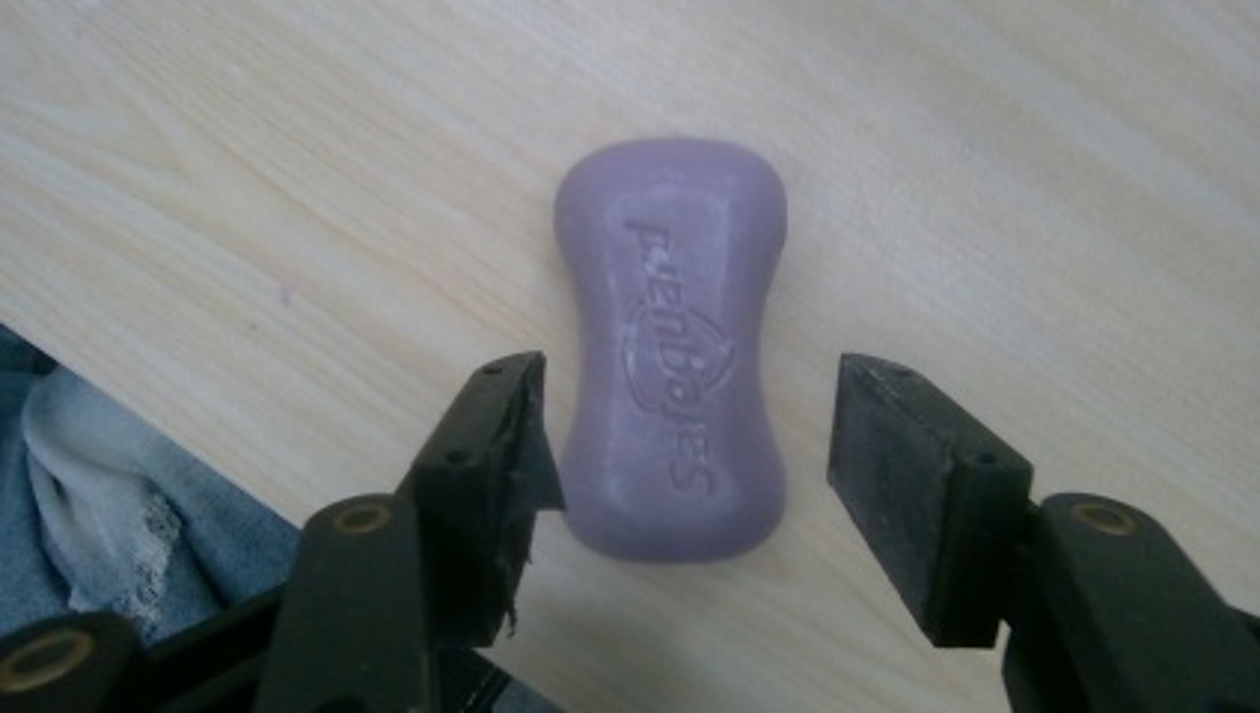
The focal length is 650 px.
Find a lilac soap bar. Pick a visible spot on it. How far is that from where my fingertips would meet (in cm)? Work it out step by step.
Where the fingertips would meet: at (680, 394), depth: about 11.2 cm
Lilac soap bar: at (670, 203), depth: about 13.4 cm
Forward = object depth - fingertip depth = 13.4 - 11.2 = 2.2 cm
Right of the fingertips: about 0.0 cm
Down from the fingertips: about -3.8 cm
Total distance = sqrt(forward^2 + right^2 + down^2) = sqrt(2.2^2 + 0.0^2 + (-3.8)^2) = 4.4 cm
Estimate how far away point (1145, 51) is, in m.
0.160
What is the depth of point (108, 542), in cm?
21.5
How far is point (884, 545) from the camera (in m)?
0.089
